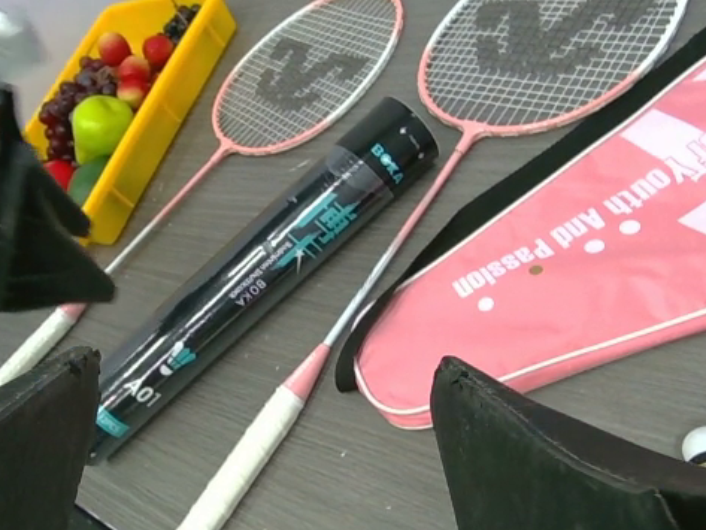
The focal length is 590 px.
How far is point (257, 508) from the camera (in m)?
0.42
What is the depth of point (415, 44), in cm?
57.5
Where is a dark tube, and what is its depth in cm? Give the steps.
Position in the image: (378, 160)
Edge pixels: (220, 253), (271, 308)
Size in the image = √((271 − 220)² + (308 − 253)²) = 75 px
Real size ≈ 6.1 cm
Depth = focal length × real size / size in the image = 590 × 6.1 / 75 = 48.0 cm
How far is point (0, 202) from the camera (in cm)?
32.2
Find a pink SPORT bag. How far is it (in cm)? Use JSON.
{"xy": [606, 260], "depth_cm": 36.5}
